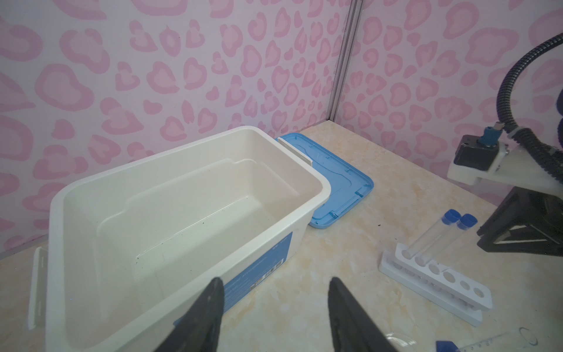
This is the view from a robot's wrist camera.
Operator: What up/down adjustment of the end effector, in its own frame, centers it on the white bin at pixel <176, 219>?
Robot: 166 millimetres down
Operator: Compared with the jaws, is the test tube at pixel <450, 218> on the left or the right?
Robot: right
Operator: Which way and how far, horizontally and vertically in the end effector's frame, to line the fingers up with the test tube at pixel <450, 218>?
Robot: 253 millimetres right / 87 millimetres down
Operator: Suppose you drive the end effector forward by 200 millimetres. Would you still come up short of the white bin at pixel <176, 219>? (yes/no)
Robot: yes
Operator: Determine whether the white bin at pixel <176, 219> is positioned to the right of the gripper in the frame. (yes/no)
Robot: no
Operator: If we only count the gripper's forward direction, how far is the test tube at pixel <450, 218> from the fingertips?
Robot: 159 millimetres
